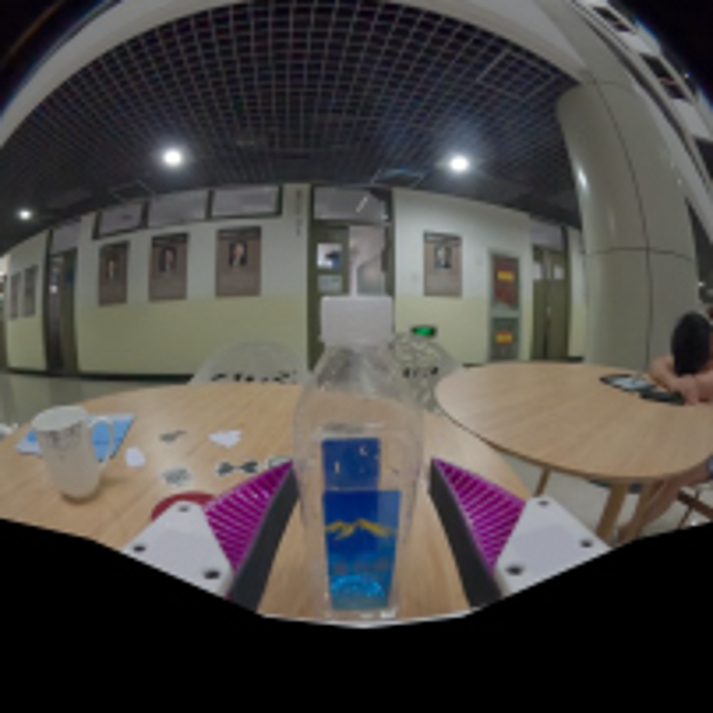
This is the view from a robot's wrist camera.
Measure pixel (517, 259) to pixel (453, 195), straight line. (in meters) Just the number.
1.540
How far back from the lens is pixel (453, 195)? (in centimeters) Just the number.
416.8
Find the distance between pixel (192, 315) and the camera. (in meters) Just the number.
3.704
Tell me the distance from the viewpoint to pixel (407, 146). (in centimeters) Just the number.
278.1
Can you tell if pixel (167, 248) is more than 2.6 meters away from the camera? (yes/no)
yes
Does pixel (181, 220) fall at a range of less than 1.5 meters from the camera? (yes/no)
no
